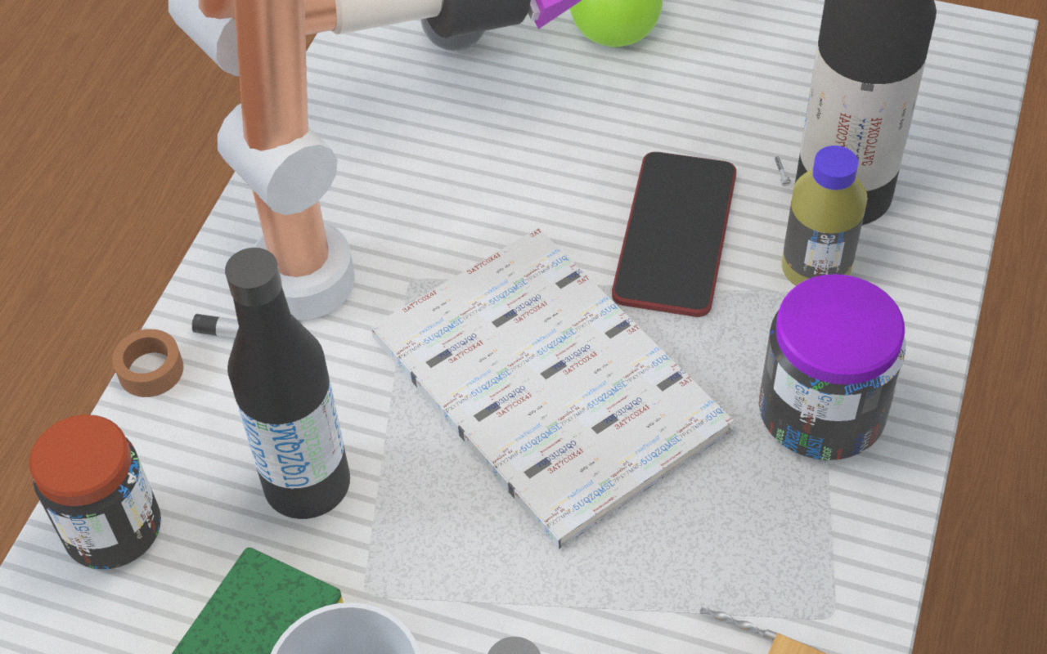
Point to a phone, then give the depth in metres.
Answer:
[675, 235], 1.193 metres

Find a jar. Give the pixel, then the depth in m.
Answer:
(95,491), 0.970 m

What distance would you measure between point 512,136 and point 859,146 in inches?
11.30

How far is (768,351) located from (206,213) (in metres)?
1.264

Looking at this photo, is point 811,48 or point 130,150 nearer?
point 811,48

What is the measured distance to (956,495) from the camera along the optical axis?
184.8 centimetres

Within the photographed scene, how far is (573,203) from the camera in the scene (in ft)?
4.023

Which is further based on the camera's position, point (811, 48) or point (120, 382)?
point (811, 48)

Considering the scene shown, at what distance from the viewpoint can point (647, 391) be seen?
1100 millimetres

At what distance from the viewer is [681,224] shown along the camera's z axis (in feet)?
3.934

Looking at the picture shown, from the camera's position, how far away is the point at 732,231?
120.5cm

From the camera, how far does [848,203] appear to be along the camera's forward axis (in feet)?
3.610

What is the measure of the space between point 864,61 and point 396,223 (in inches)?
14.77

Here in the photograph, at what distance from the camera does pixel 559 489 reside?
3.459ft

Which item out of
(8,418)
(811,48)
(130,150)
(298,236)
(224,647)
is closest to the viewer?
(224,647)

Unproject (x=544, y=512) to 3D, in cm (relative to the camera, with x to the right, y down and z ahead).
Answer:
(1.4, 12.3, 104.4)

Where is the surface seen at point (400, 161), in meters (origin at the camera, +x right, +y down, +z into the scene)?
(-0.098, -0.132, 1.258)

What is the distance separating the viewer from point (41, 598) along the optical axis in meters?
1.031

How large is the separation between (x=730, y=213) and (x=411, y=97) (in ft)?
0.938
